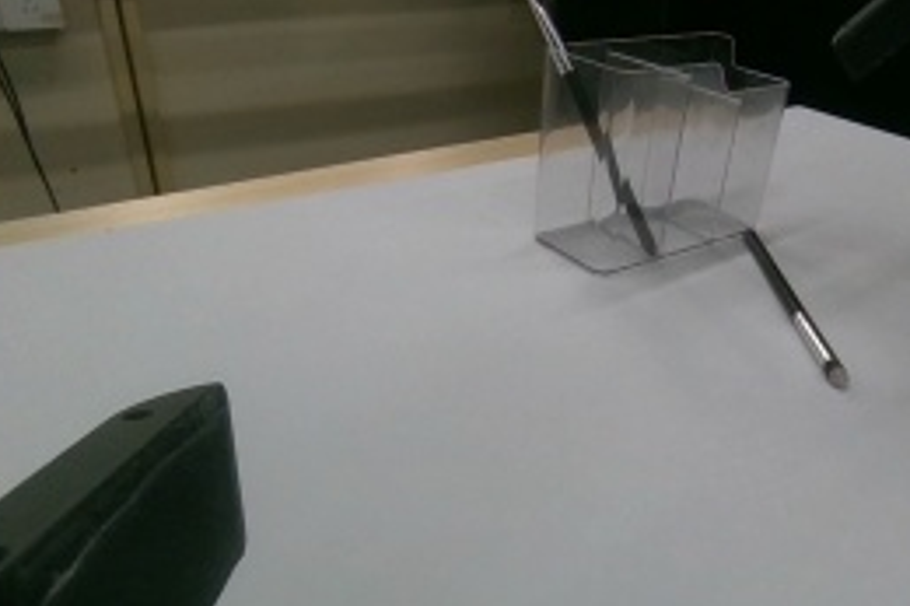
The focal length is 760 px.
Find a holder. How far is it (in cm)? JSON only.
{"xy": [687, 110], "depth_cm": 36.1}
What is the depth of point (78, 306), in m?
0.328
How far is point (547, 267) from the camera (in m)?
0.389
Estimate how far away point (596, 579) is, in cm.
21.9
